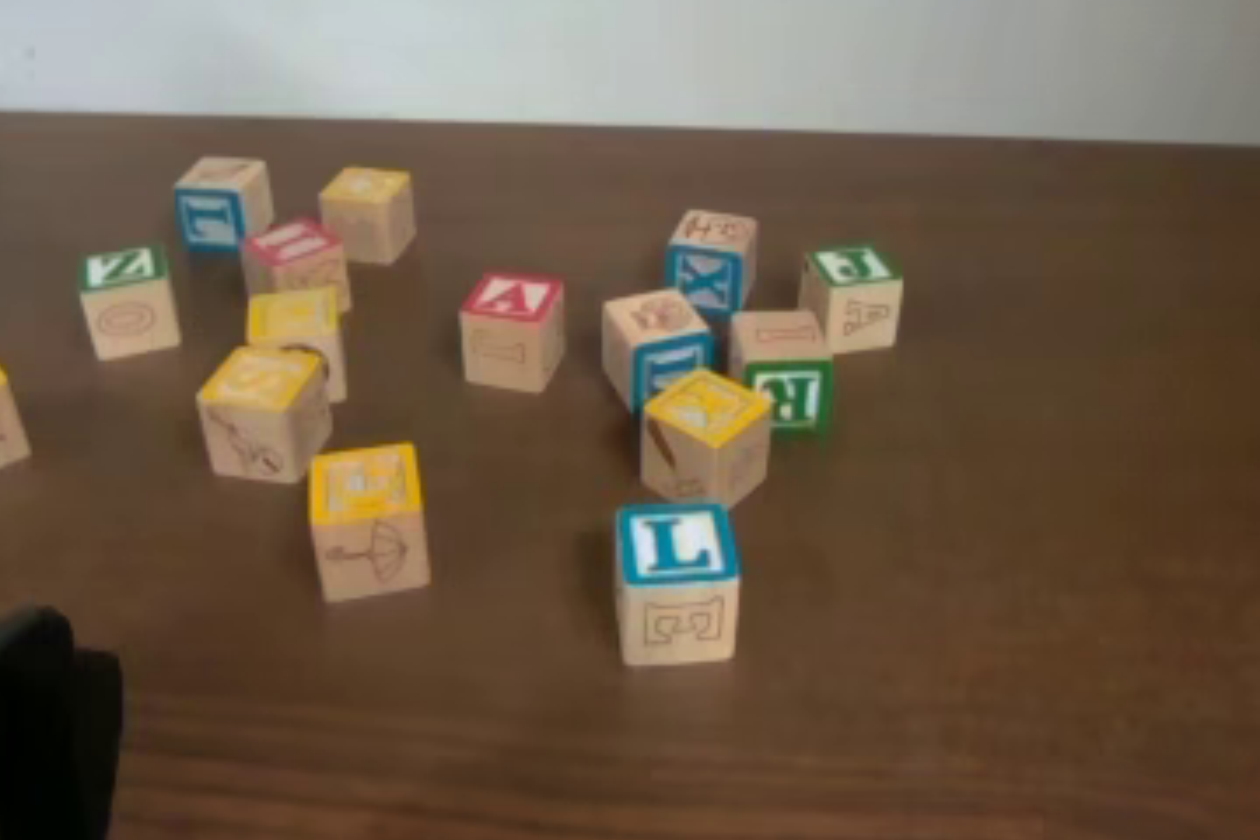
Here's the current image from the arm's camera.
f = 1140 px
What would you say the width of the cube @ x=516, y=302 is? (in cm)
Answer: Roughly 3.6 cm
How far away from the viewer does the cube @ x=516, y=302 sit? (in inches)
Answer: Roughly 16.5 in
